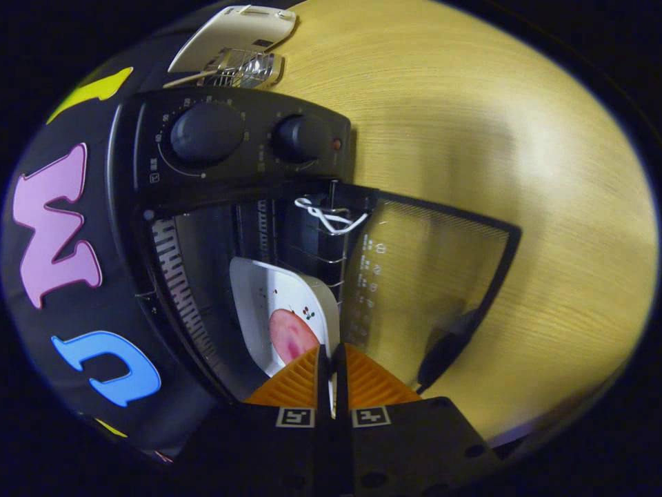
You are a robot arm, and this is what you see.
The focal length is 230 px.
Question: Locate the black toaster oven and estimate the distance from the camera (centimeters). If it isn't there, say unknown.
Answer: x=232, y=172, 11 centimetres

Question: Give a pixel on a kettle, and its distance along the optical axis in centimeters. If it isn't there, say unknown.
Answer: unknown

